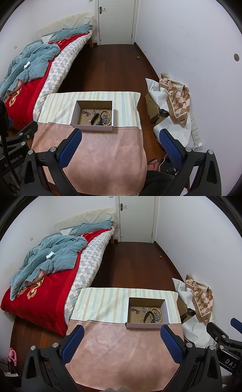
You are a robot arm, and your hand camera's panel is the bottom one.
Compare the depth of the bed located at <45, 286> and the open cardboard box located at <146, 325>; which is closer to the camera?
The open cardboard box
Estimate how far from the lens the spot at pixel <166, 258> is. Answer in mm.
1542 millimeters
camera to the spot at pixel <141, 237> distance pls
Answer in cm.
192.8 centimeters
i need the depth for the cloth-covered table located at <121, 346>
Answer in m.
0.349 meters
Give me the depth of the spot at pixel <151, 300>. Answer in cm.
41.6 centimeters
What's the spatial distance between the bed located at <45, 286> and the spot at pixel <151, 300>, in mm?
688 millimeters
